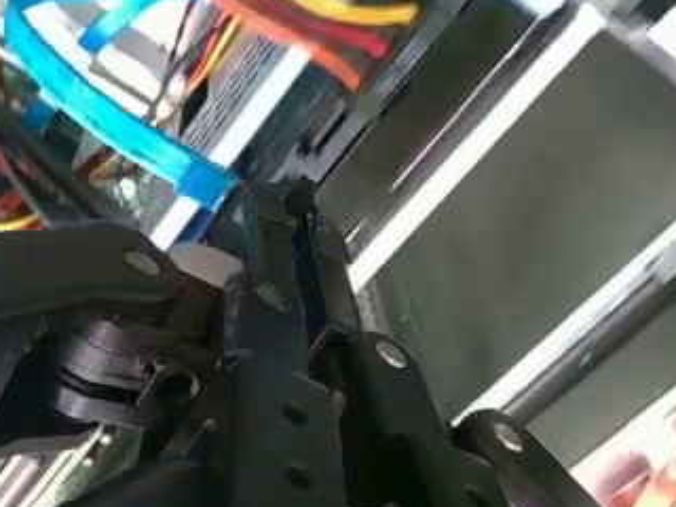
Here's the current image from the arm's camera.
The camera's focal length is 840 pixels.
From where this photo was taken, how far away is the spot at column 448, row 273?
(A) 15.8 cm
(B) 9.0 cm
(C) 27.8 cm
Answer: (C) 27.8 cm
Give an estimate of the distance between the spot at column 294, row 457 and the spot at column 467, row 343.
(A) 17.2 cm
(B) 34.9 cm
(C) 8.5 cm
Answer: (A) 17.2 cm
Need to know how much deeper the spot at column 58, row 138 is than the spot at column 123, row 286.
(A) 10.5 cm
(B) 16.2 cm
(C) 25.0 cm
(D) 6.8 cm
Answer: (B) 16.2 cm
Measure the straight-line distance from the spot at column 594, row 434 to the spot at column 58, row 138.
(A) 18.2 cm
(B) 8.5 cm
Answer: (A) 18.2 cm
What's the length of the vector from the spot at column 123, row 286 to the spot at column 119, row 13?
(A) 16.7 cm
(B) 35.5 cm
(C) 3.7 cm
(D) 7.8 cm
Answer: (A) 16.7 cm
The spot at column 467, row 343 is how far from the camera?
(A) 15.0 cm
(B) 9.0 cm
(C) 41.5 cm
(D) 24.9 cm
Answer: (D) 24.9 cm
How far is the spot at column 594, row 434 from me, looking through this camera?
(A) 10.0 cm
(B) 5.2 cm
(C) 19.2 cm
Answer: (C) 19.2 cm
